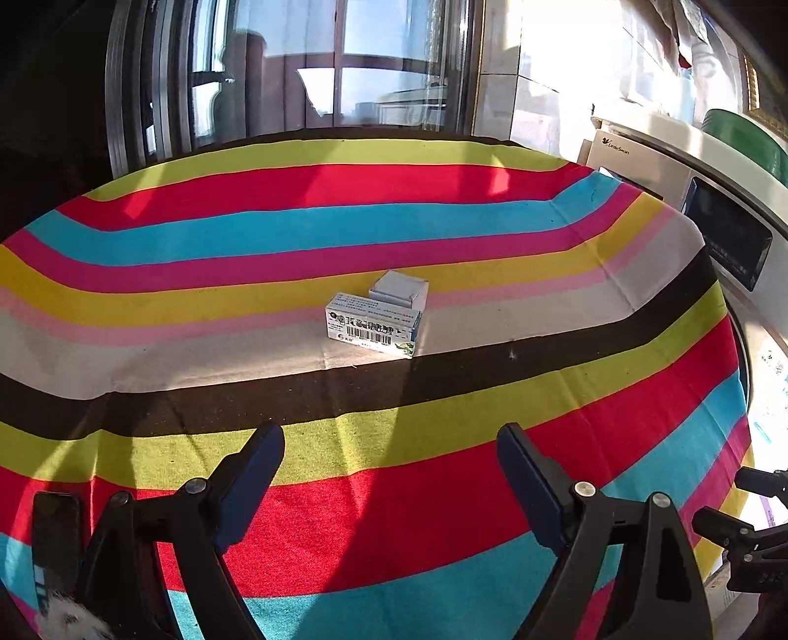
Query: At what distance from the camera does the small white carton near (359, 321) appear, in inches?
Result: 9.1
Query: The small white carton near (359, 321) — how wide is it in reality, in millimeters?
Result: 38
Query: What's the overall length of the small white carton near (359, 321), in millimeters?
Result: 74
